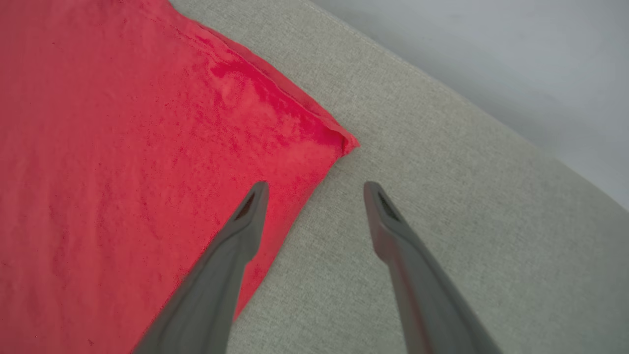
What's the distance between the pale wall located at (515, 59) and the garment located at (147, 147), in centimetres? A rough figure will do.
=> 43
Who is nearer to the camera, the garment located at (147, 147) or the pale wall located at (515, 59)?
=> garment
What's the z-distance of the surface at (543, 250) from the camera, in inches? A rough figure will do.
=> 8
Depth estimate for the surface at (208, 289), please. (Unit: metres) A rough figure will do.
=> 0.06
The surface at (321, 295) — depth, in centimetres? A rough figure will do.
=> 18
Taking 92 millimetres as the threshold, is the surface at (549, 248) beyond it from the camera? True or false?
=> true
